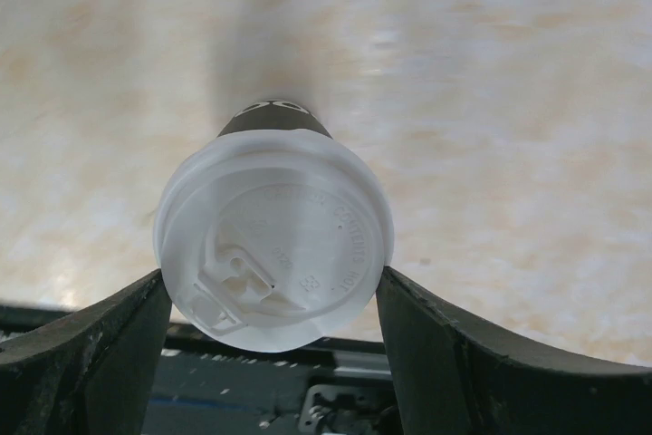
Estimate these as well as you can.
Give me the width of the takeout coffee at 273,249, please. No need to be exact. -> 81 mm
Estimate depth: the takeout coffee at 273,249. No need to be exact. -> 131 mm
